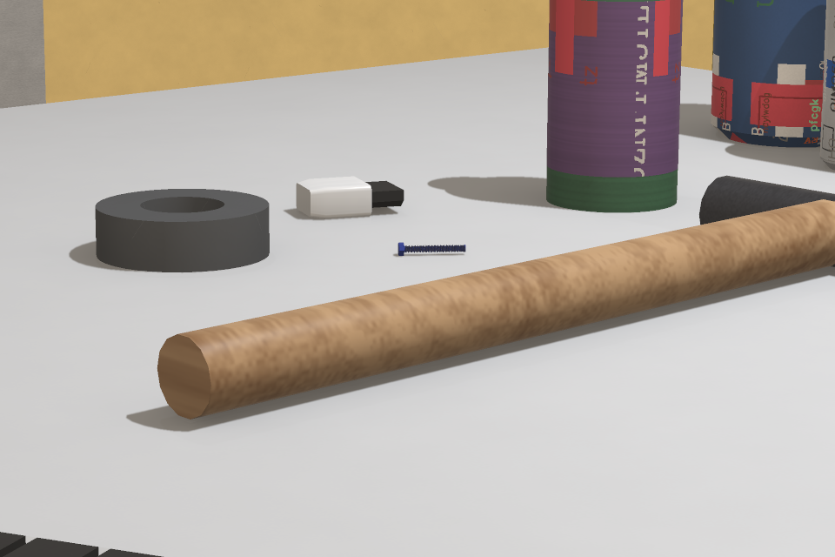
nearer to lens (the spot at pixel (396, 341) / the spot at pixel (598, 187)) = the spot at pixel (396, 341)
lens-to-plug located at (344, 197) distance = 0.993 metres
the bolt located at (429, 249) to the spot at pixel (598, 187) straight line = 0.112 metres
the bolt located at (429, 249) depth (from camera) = 0.926 metres
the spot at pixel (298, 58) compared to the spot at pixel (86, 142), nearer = the spot at pixel (86, 142)
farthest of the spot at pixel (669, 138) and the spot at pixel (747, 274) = the spot at pixel (669, 138)
